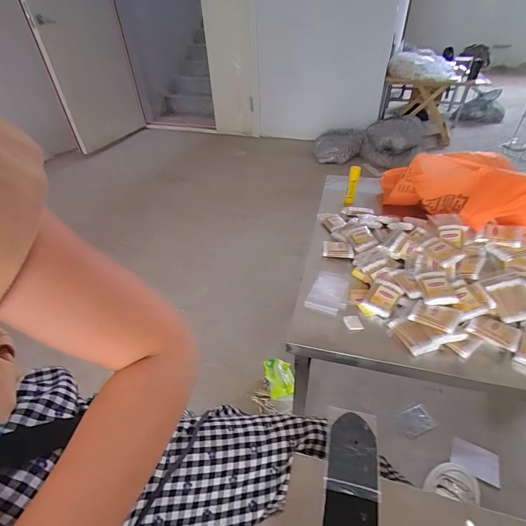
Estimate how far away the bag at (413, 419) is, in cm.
87.0
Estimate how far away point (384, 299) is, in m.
0.585
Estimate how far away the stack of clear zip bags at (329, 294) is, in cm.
64.1
